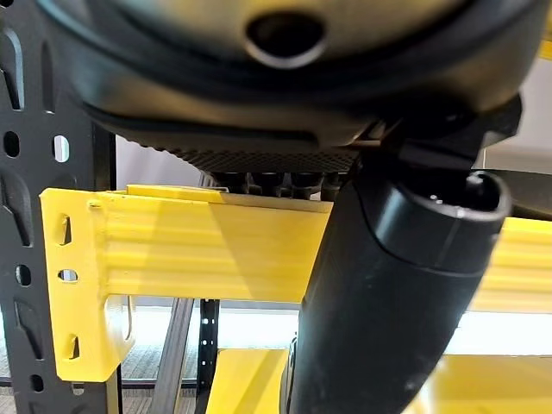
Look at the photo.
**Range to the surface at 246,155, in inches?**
3.2 inches

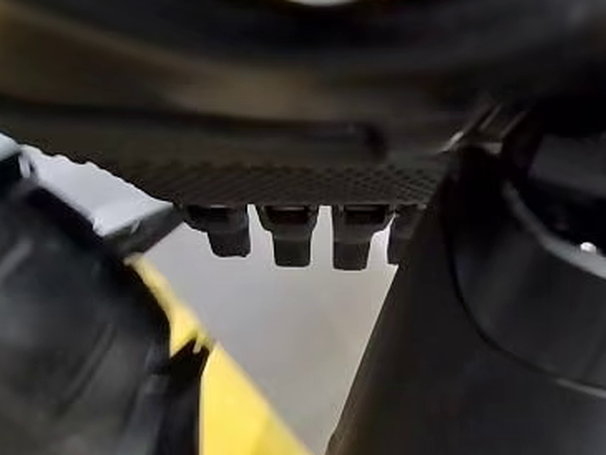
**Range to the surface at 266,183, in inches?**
3.1 inches

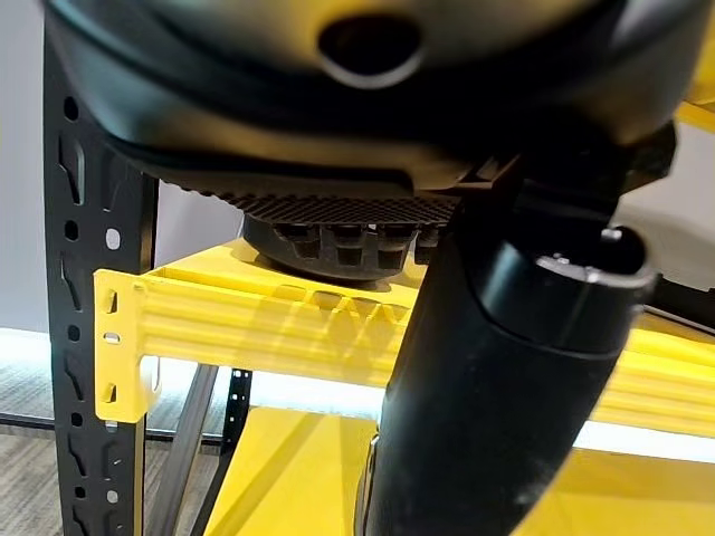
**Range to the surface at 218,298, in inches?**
8.0 inches

